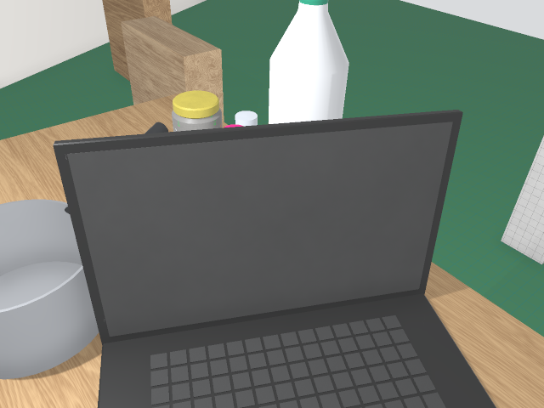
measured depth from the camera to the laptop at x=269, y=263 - 483mm
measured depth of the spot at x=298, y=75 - 501mm
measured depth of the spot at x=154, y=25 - 2007mm
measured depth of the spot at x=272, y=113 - 552mm
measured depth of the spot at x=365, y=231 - 489mm
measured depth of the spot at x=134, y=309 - 474mm
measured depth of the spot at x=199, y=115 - 640mm
